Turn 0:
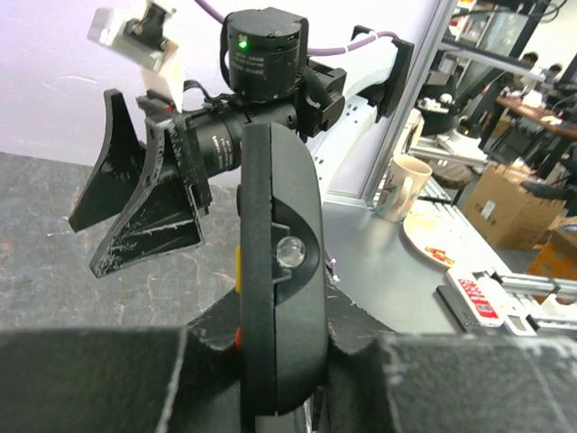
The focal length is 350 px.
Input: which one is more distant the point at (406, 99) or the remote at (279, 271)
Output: The point at (406, 99)
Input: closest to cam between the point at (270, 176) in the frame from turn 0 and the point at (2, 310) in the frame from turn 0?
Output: The point at (270, 176) in the frame from turn 0
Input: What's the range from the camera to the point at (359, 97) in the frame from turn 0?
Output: 55.2 cm
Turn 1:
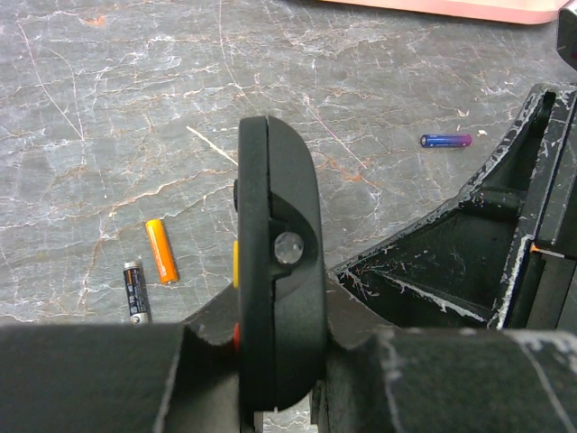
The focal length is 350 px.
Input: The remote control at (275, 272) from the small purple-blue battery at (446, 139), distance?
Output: 26.7 cm
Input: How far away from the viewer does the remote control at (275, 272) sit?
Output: 7.7 cm
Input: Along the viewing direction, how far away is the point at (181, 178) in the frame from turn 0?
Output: 24.7 cm
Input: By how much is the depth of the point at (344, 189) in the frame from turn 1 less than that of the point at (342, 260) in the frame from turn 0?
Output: 41.4 cm
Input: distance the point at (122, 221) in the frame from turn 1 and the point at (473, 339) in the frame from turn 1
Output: 24.1 cm
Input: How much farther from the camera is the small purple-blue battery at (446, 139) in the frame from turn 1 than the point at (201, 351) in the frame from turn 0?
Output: 25.7 cm
